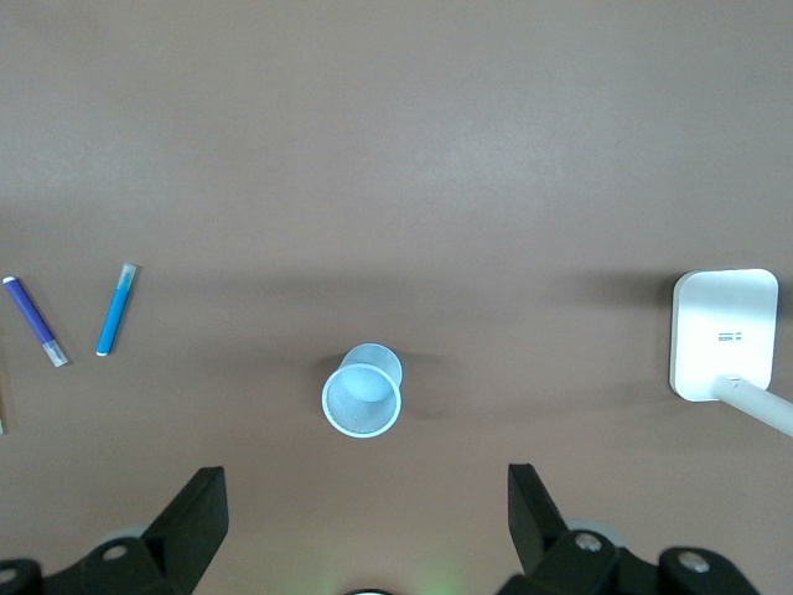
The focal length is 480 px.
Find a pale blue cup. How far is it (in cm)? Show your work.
Pixel: (362, 399)
Edge pixels: (360, 438), (364, 345)
Apparent size = √((364 - 360)² + (438 - 345)²) = 93 px
Actual size ≈ 11.7 cm
Depth = focal length · actual size / apparent size = 480 · 11.7 / 93 = 60.4 cm
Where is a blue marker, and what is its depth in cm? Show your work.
Pixel: (13, 284)
Edge pixels: (7, 276), (62, 365)
Apparent size = √((62 - 7)² + (365 - 276)²) = 105 px
Actual size ≈ 13.4 cm
Depth = focal length · actual size / apparent size = 480 · 13.4 / 105 = 61.3 cm
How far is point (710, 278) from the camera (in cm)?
58.2
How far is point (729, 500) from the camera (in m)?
0.65
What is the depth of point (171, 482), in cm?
68.3
